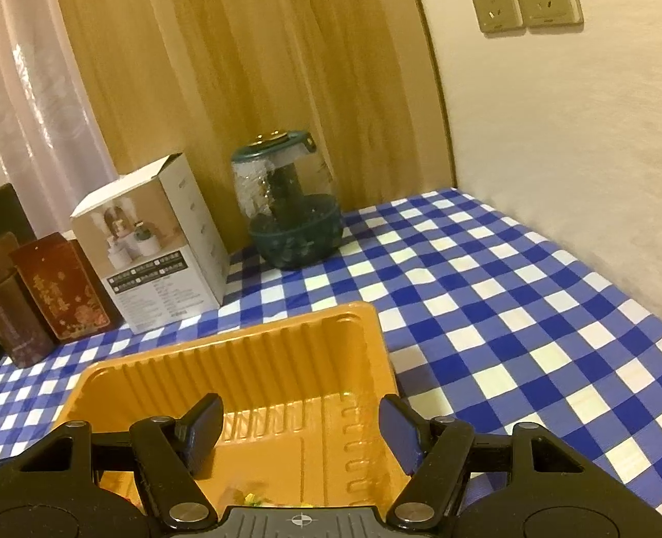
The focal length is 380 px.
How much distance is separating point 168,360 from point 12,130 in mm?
1472

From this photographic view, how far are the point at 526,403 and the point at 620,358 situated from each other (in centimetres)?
10.0

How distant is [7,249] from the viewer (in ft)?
1.36

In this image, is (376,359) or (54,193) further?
(54,193)

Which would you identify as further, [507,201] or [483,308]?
[507,201]

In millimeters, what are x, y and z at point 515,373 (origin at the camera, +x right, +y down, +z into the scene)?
(146, 78, 269)

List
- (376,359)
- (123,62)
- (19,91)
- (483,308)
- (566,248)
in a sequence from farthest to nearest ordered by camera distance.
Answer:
(19,91), (123,62), (566,248), (483,308), (376,359)

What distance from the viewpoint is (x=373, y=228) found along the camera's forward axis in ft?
1.80

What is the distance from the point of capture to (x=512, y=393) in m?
0.25

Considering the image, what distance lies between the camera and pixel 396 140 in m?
0.57

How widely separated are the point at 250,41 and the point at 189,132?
0.16 m

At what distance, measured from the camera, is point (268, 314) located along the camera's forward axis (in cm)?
42.3

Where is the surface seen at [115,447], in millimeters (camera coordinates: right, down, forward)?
(-51, 42, 74)

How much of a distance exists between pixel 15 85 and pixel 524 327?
1692mm

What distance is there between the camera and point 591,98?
276 mm

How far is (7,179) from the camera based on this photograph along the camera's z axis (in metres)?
1.09

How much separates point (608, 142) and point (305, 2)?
426 millimetres

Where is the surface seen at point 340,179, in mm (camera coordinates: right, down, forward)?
(16, -138, 582)

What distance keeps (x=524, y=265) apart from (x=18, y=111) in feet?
5.41

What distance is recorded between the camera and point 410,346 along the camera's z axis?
0.33 meters

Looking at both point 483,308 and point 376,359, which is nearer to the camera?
point 376,359

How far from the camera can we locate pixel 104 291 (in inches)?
18.72

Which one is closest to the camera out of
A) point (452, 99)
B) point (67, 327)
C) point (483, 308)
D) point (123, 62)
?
point (483, 308)
